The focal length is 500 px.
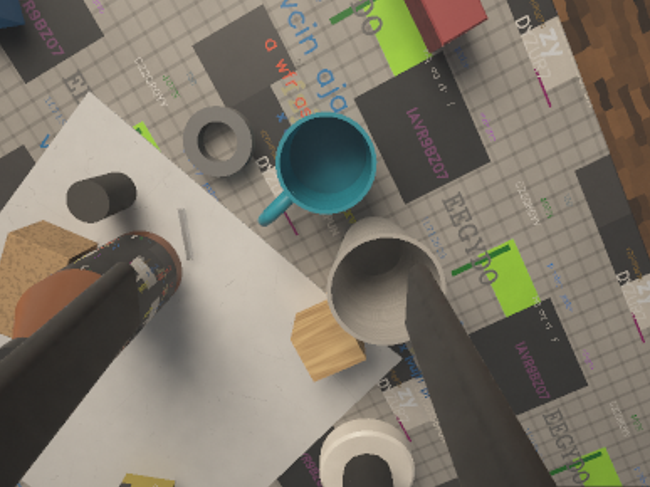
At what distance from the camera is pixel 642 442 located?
18.96 inches

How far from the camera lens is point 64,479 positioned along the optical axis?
0.51 m

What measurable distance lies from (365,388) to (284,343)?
8.7 cm

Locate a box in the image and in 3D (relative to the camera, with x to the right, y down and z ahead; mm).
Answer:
(29, 266), at (-232, 18, 396)

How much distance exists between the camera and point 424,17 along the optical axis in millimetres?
358

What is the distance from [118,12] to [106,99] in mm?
68

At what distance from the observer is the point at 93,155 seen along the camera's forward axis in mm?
423

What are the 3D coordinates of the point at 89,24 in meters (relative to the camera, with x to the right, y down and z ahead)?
(-0.186, -0.173, 0.400)

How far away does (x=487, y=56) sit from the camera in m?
0.40

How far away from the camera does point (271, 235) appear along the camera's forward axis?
440 mm

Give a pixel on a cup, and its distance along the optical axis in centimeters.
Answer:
(377,279), 43.3 centimeters

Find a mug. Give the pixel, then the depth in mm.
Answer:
(323,165), 419 mm

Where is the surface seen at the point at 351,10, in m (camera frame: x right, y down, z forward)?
(0.021, -0.180, 0.393)

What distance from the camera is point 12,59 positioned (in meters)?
0.41

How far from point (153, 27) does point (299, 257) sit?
219 mm

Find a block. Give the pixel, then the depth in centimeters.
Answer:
[325,343], 40.1 centimeters

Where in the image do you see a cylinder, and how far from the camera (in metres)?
(101, 197), 0.377 metres

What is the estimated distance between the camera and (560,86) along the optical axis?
1.323ft
